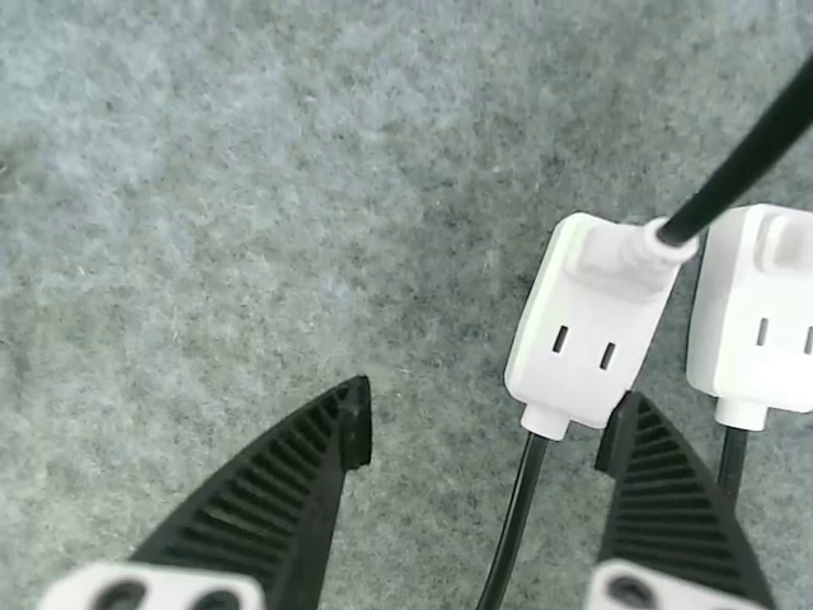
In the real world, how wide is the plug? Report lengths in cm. ~3.2 cm
